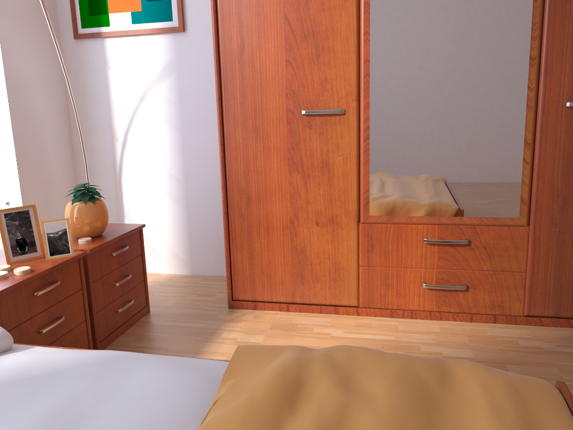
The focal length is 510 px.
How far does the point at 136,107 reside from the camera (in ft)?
9.29

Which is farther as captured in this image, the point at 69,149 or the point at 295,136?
the point at 69,149

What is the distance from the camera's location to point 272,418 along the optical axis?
983 mm

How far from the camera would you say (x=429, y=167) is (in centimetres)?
211

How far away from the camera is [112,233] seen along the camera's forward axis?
2180 millimetres

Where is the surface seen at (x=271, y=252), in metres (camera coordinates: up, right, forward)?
(-0.17, -0.07, 2.34)

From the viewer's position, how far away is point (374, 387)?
1085 millimetres

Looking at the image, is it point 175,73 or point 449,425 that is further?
point 175,73

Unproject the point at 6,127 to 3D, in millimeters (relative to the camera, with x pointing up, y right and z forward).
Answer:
(424, -1365, 2504)

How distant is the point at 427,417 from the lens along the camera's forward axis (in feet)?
3.25

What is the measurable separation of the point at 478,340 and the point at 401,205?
2.03 ft

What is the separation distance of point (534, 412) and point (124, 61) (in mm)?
2553

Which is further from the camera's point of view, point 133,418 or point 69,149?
point 69,149

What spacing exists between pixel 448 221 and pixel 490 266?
0.85 feet

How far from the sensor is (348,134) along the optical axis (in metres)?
2.16

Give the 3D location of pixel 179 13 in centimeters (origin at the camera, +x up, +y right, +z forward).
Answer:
(104, -55, 266)

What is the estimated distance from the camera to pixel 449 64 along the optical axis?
201 centimetres

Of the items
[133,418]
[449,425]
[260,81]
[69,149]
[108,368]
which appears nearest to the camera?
[449,425]

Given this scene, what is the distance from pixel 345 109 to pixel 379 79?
179 millimetres

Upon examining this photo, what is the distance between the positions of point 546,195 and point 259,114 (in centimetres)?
122

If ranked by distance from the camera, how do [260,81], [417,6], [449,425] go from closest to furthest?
[449,425], [417,6], [260,81]

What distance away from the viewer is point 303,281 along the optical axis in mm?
2338

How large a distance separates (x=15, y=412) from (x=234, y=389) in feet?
1.57
